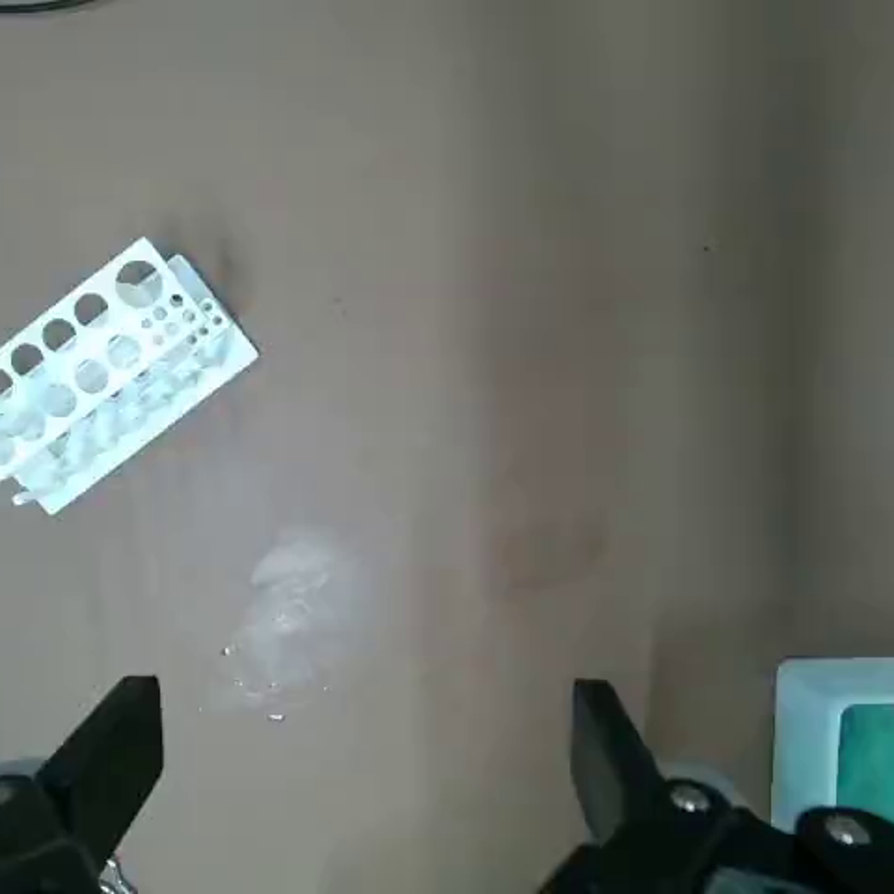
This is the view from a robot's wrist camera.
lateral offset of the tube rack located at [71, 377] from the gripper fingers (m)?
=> Left: 0.227 m.
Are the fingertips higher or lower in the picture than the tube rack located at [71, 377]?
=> Lower.
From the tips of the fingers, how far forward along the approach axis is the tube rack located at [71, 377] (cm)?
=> About 33.9 cm.
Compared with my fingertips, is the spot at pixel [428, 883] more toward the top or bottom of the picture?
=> Bottom.
